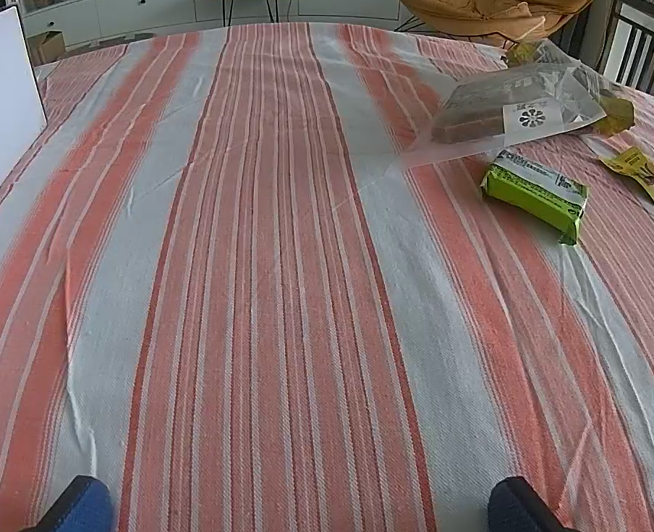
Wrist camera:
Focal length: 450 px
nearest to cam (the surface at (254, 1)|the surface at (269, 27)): The surface at (269, 27).
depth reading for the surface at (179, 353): 13.4cm.
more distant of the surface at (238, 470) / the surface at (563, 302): The surface at (563, 302).
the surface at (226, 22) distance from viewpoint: 227.6cm.
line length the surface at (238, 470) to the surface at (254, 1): 267.0cm.
